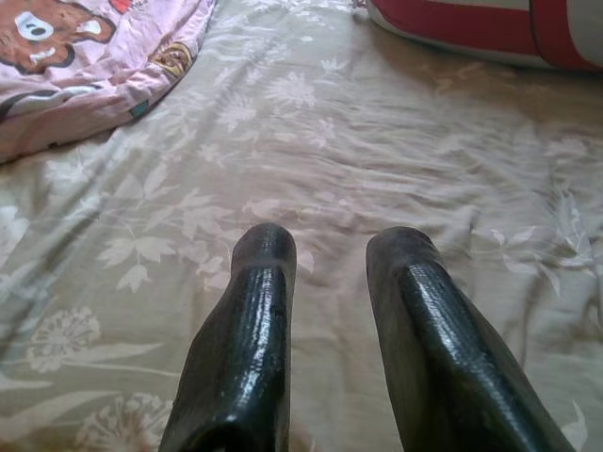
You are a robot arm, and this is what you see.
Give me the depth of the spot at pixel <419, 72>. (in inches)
Approximately 25.6 inches.
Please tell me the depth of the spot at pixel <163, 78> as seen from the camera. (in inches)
Maybe 21.9 inches.
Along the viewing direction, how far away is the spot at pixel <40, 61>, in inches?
Maybe 22.1 inches.
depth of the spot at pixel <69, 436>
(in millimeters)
It's about 303 millimeters away.
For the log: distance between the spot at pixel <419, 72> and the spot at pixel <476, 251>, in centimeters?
That's roughly 37.2 centimeters.
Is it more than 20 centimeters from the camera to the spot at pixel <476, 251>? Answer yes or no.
yes
